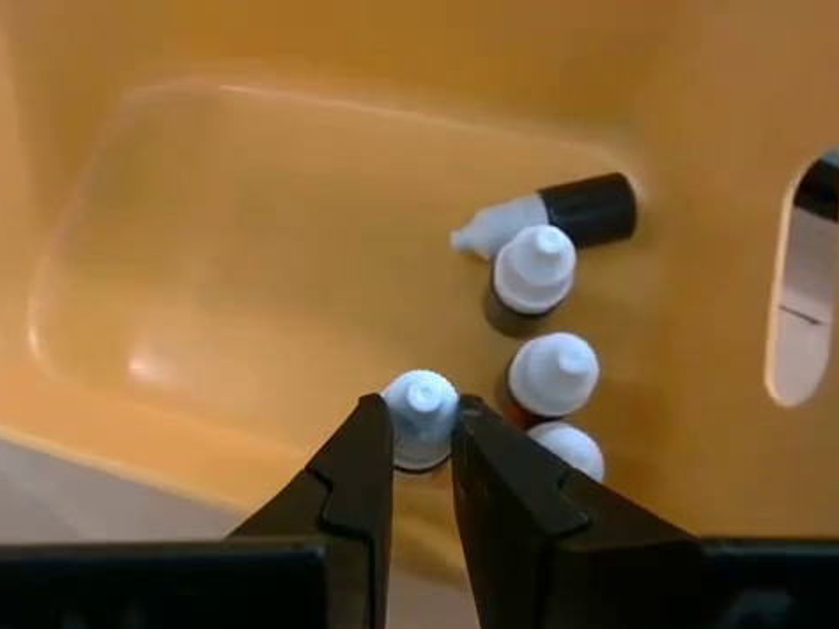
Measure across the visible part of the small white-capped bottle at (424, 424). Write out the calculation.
True size ~ 1.8 cm
Endpoints: (416, 370), (432, 470)
Size in the image = sqrt((432 - 416)**2 + (470 - 370)**2) = 101 px
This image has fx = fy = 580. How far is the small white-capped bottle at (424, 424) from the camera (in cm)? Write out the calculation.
Depth = focal length * true size / size in the image = 580 * 1.8 / 101 = 10.3 cm
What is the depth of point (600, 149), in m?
0.171
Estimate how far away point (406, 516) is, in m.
0.140
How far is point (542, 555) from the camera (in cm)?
6.1
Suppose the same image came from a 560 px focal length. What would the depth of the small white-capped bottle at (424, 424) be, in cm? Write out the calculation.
Depth = focal length * true size / size in the image = 560 * 1.8 / 101 = 10.0 cm
